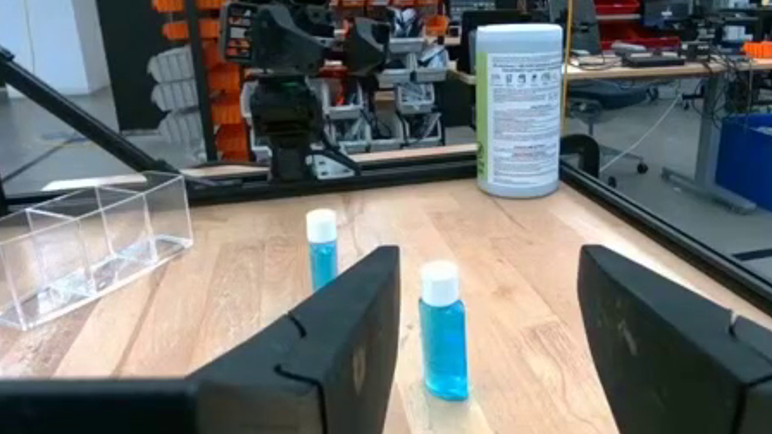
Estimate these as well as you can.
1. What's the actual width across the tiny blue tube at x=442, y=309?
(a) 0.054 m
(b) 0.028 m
b
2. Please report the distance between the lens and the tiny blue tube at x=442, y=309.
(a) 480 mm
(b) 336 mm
b
